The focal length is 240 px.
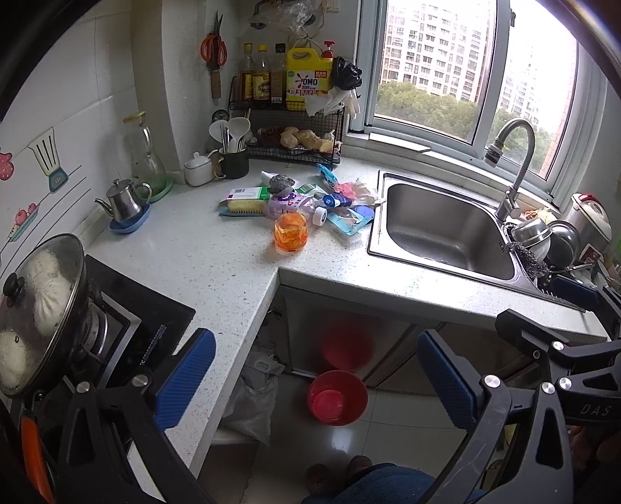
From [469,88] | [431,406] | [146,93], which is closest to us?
[146,93]

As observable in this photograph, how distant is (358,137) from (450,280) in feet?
1.889

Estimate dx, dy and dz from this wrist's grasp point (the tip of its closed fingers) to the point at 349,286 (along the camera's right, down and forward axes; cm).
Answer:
(6.1, 1.2, 27.8)

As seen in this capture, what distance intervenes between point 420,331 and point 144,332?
54.7cm

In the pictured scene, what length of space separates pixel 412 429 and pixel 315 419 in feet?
1.478

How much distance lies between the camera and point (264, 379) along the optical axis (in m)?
0.798

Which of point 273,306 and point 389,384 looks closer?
point 273,306

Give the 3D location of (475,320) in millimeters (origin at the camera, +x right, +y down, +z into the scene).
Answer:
(319, 120, 381)

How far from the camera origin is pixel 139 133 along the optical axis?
0.423 meters

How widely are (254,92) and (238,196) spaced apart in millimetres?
406

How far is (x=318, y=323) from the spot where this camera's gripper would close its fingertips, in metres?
0.440

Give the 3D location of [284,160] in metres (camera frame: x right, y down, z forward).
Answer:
(-0.100, -0.334, 0.743)

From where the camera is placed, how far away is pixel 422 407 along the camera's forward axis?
880 mm

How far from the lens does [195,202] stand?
55.9 cm

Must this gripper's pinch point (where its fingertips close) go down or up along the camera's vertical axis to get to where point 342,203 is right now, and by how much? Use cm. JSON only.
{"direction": "up", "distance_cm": 15.8}

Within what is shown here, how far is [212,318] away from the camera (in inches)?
13.55

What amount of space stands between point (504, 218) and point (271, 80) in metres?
0.884

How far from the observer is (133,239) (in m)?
0.456

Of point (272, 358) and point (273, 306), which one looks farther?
point (272, 358)

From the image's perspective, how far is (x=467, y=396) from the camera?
6.0 cm

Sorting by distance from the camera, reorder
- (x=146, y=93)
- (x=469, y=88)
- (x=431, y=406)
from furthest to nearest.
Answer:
1. (x=431, y=406)
2. (x=469, y=88)
3. (x=146, y=93)

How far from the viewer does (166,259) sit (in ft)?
1.381

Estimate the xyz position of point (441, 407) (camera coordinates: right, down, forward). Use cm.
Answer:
(61.9, 71.8, 86.9)

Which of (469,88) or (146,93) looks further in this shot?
(469,88)

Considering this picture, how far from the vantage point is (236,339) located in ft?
1.067

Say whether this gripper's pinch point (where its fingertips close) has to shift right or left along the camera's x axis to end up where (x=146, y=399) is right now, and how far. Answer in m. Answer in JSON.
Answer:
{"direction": "left", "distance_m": 0.059}

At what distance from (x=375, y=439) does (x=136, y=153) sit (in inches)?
52.52
